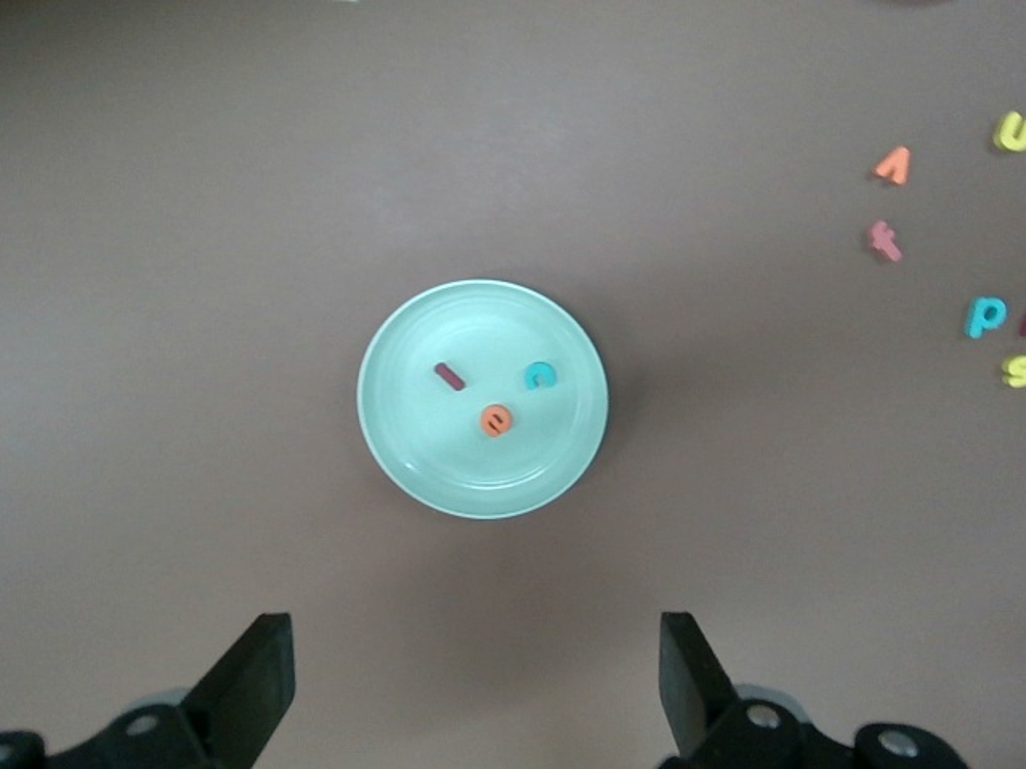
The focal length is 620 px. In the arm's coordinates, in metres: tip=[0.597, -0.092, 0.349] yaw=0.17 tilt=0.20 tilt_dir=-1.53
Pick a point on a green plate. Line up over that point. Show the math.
Green plate: at (492, 329)
Spot straight below the gripper: (515, 347)
Gap right in the picture ≈ -0.018 m
Gap up in the picture ≈ 0.014 m
Picture right, in the arm's axes = (cos(yaw), sin(yaw)) = (cos(0.17), sin(0.17)) = (0.986, 0.169)
Picture up, in the arm's axes = (-sin(yaw), cos(yaw)) = (-0.169, 0.986)
Move = gap right × picture right + gap up × picture up = -0.018 × (0.986, 0.169) + 0.014 × (-0.169, 0.986) = (-0.020, 0.011) m
Goal = tip + move = (0.597, -0.092) + (-0.020, 0.011) = (0.577, -0.081) m
Length of the move = √((-0.020)² + 0.011²) = 0.023 m
Lined up before the move (within 0.02 m)? 0.023 ≥ 0.02, so no
